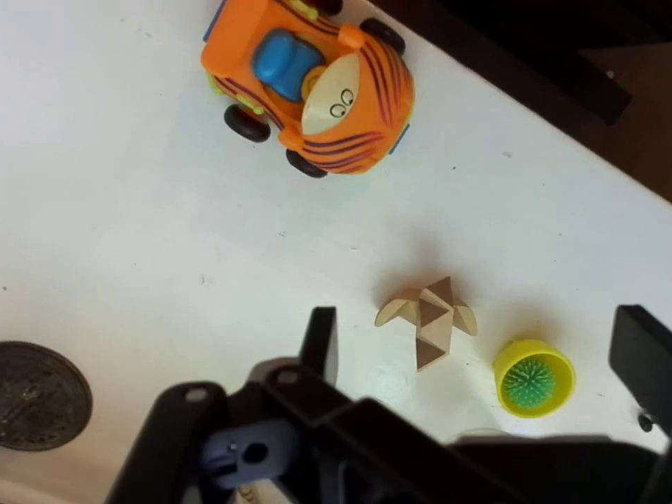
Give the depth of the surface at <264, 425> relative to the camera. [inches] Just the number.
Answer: 4.5
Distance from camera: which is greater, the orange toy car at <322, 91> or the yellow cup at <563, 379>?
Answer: yellow cup
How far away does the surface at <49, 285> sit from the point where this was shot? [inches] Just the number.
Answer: 14.5
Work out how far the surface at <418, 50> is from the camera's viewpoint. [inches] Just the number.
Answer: 12.3
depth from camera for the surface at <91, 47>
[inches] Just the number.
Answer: 12.5
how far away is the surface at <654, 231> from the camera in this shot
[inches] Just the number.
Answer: 13.6
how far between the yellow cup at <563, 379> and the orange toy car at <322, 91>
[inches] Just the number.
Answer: 10.1
